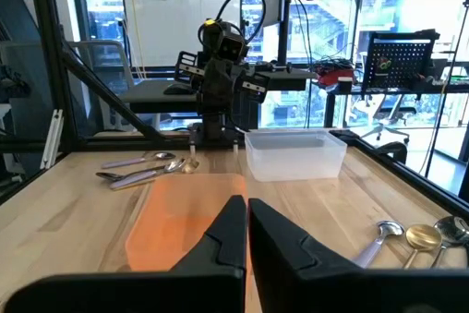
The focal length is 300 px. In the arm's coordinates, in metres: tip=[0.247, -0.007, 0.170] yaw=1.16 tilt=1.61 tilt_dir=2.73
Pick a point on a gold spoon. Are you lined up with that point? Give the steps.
Gold spoon: at (423, 235)
Going straight down, the gripper lands: below the image
Offset right in the image ≈ 0.249 m
Offset up in the image ≈ 0.237 m
Image right, in the arm's axes = (cos(yaw), sin(yaw)) = (cos(1.16), sin(1.16)) = (0.399, 0.917)
Image up, in the arm's axes = (-sin(yaw), cos(yaw)) = (-0.917, 0.399)
Move = offset right × image right + offset up × image up = 0.249 × (0.399, 0.917) + 0.237 × (-0.917, 0.399) = (-0.118, 0.323) m
Goal = tip + move = (0.247, -0.007) + (-0.118, 0.323) = (0.129, 0.316) m
Length of the move = √((-0.118)² + 0.323²) = 0.344 m
Lined up (within 0.02 m)? 0.344 ≥ 0.02, so no
